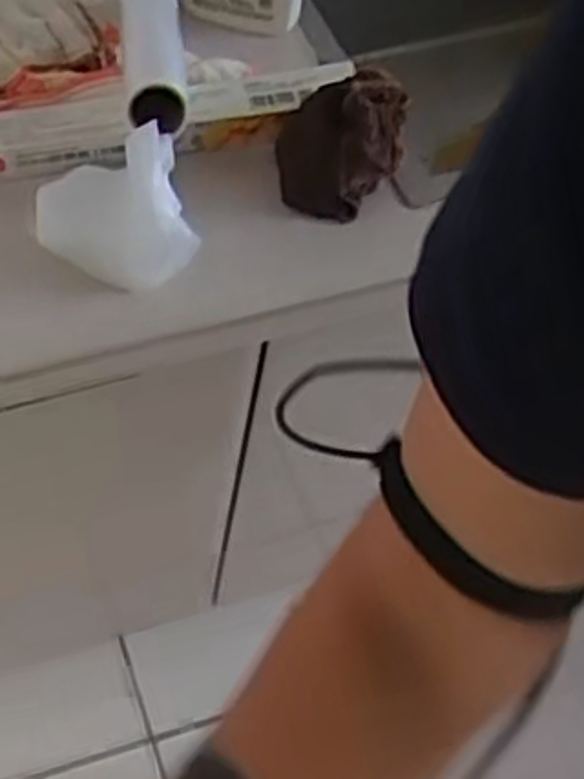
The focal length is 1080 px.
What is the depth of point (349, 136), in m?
0.744
